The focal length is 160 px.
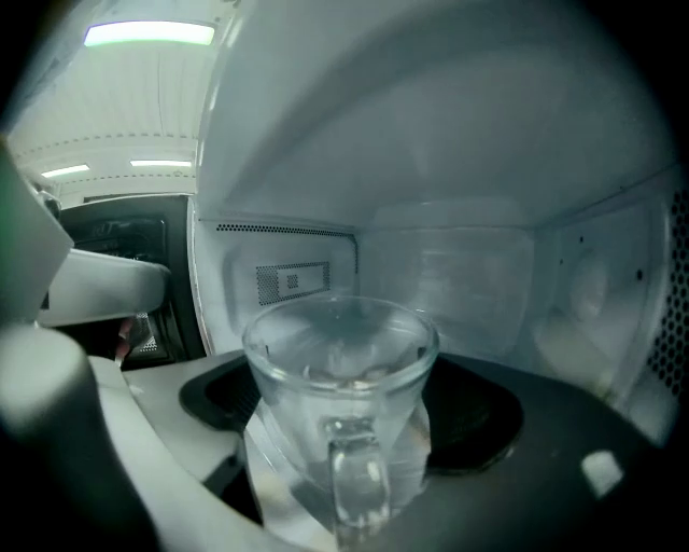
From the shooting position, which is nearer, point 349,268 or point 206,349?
point 206,349

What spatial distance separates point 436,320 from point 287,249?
24.8 centimetres

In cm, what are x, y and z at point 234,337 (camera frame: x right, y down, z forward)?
(-12.8, 7.6, 16.3)

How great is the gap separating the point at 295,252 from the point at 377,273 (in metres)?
0.149

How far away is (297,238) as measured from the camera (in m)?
0.221

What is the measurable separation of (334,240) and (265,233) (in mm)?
120

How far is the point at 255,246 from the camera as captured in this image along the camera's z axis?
0.594 feet

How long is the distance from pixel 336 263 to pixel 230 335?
20.4 centimetres

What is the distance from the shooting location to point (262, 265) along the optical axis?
20.4 centimetres

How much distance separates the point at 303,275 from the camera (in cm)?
25.8

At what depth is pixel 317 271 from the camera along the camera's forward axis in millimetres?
279

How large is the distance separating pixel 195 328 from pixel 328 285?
21.6 centimetres

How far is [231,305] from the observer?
0.534 ft

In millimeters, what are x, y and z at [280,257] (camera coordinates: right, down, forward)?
(-89, -23, 220)

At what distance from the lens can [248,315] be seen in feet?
0.622

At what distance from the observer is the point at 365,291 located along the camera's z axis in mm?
316

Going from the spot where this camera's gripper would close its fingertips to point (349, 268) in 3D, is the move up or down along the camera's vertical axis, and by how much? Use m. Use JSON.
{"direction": "up", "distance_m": 0.061}

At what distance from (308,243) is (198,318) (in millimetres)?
174

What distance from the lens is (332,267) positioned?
298 millimetres

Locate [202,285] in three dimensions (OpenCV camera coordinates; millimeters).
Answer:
(-142, 12, 134)

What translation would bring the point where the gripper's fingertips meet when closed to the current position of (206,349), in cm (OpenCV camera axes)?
(-14.7, 3.3, 3.4)
